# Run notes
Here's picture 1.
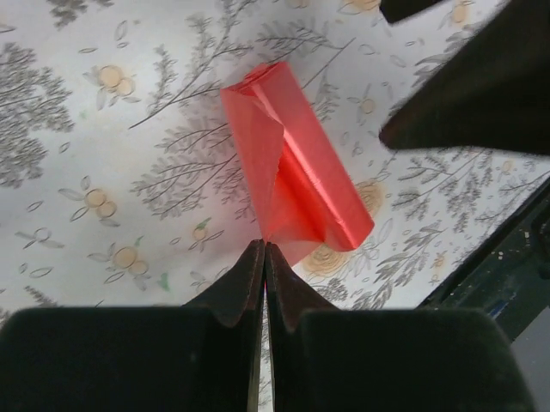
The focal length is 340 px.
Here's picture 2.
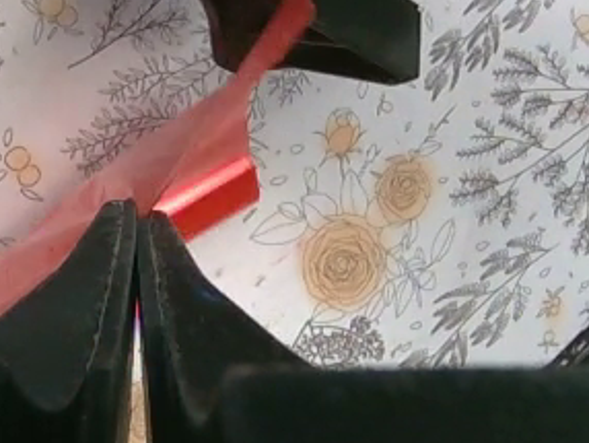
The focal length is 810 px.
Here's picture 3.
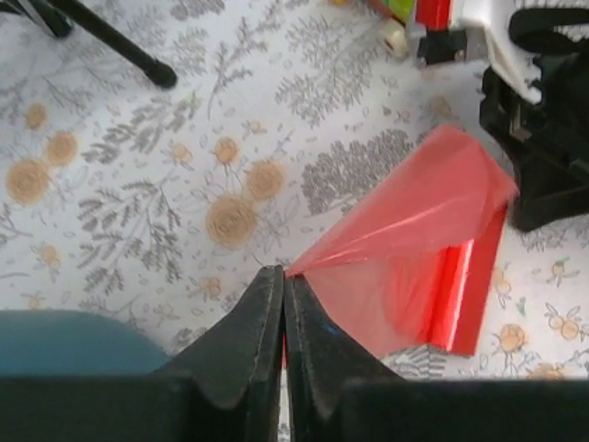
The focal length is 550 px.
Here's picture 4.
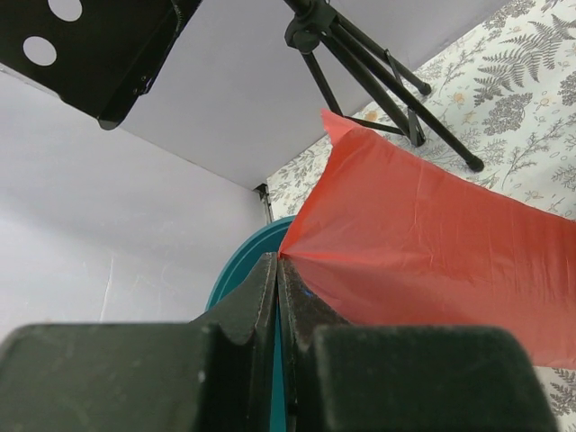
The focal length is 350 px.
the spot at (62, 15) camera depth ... 27 cm.
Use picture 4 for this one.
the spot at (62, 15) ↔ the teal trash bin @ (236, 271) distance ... 27 cm.
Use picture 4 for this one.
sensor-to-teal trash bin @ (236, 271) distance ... 39 cm.
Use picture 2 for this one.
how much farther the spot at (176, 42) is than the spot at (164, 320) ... 23 cm.
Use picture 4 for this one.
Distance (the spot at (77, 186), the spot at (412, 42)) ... 60 cm.
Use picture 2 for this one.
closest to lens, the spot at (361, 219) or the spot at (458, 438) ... The spot at (458, 438).
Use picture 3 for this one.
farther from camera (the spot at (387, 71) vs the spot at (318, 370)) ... The spot at (387, 71).
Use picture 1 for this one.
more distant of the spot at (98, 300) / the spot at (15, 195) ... The spot at (98, 300).
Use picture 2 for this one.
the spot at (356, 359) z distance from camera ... 37 cm.
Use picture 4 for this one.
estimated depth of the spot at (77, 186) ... 52 cm.
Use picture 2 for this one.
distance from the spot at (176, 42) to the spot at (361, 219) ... 11 cm.
